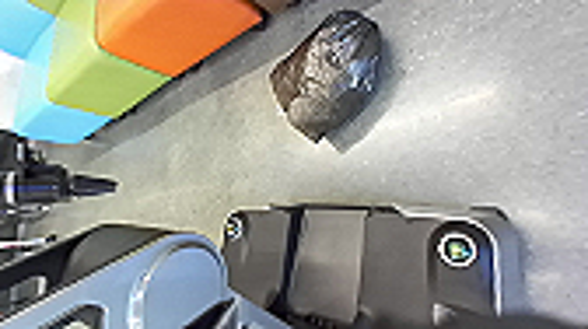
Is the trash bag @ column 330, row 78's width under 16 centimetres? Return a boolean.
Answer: false
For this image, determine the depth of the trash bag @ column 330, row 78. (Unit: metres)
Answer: ~0.863 metres
